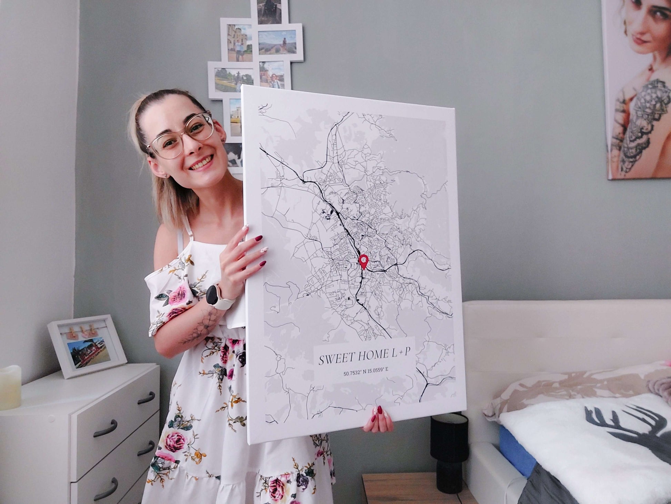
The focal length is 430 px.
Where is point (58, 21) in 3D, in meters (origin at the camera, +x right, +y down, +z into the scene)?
(-1.03, -0.86, 1.62)

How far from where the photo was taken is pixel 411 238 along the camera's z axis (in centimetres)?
105

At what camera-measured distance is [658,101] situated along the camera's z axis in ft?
5.87

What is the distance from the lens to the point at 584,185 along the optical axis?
1815mm

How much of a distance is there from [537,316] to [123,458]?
1516 mm

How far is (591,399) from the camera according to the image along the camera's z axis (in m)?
1.33

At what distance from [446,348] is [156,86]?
1507 mm

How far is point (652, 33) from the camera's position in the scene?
1.79m

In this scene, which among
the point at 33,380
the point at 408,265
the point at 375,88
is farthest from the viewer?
the point at 375,88

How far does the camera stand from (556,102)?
182cm

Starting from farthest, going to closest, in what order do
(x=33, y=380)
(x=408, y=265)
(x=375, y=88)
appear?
(x=375, y=88), (x=33, y=380), (x=408, y=265)

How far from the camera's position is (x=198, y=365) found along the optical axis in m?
1.13

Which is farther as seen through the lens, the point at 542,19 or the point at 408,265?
the point at 542,19

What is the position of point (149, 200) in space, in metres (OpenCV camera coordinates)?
(-0.74, -0.21, 1.74)

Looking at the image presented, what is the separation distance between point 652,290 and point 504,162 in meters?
0.82

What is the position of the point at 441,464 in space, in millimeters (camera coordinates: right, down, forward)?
(377, 755, 1547)

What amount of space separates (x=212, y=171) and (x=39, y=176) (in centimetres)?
87

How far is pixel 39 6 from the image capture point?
5.00ft

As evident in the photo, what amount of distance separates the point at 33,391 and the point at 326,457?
0.95 meters

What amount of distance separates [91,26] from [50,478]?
5.35 feet

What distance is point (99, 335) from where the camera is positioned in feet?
5.41

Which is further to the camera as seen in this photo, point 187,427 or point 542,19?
point 542,19

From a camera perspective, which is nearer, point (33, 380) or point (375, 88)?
point (33, 380)
